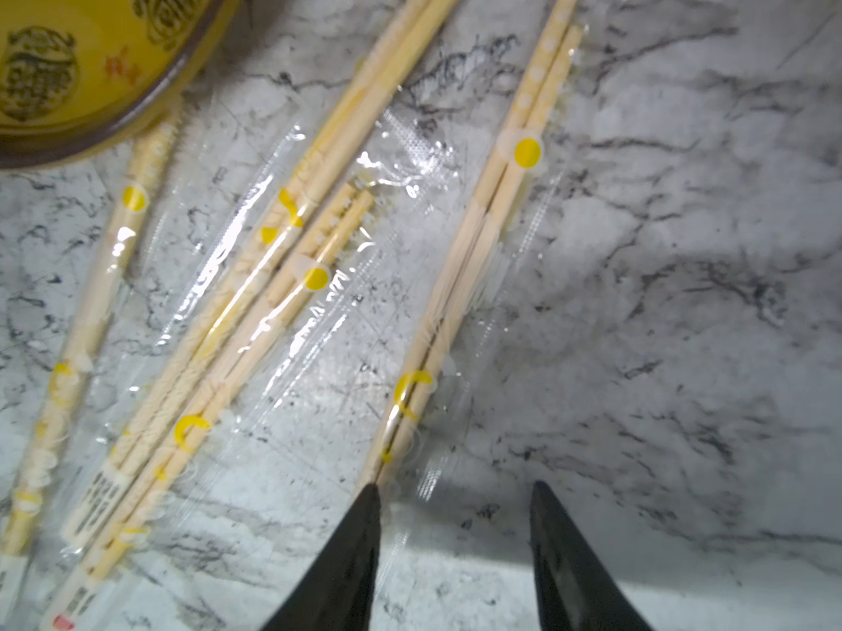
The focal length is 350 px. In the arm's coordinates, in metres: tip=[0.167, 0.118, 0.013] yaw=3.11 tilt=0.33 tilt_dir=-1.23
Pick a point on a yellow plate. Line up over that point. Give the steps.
Yellow plate: at (74, 69)
Spot straight below the gripper: (461, 490)
Offset right in the picture: about -0.097 m
Offset up in the picture: about 0.105 m
Picture right, in the arm's axes = (cos(yaw), sin(yaw)) = (cos(3.11), sin(3.11)) = (-1.000, 0.032)
Picture up, in the arm's axes = (-sin(yaw), cos(yaw)) = (-0.032, -1.000)
Move = offset right * picture right + offset up * picture up = -0.097 * (-1.000, 0.032) + 0.105 * (-0.032, -1.000) = (0.094, -0.108) m
New position = tip + move = (0.167, 0.118) + (0.094, -0.108) = (0.261, 0.010) m
Distance to move = sqrt(0.094^2 + (-0.108)^2) = 0.143 m
Lined up before the move (within 0.02 m)? 0.143 >= 0.02, so no
